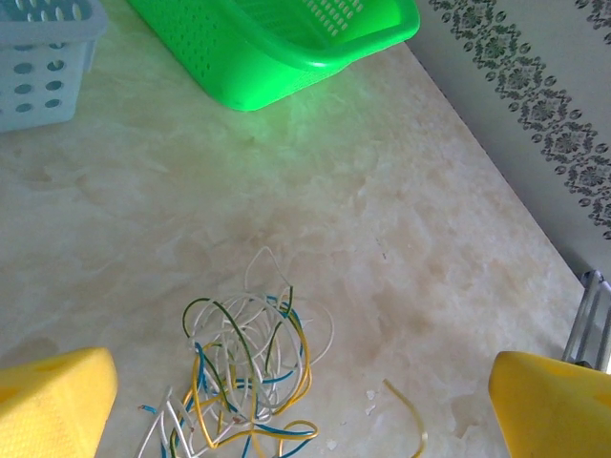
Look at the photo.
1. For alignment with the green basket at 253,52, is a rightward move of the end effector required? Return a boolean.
False
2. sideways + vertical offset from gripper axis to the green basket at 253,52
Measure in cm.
left by 3.2, up by 7.1
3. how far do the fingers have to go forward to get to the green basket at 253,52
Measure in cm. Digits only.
19.9
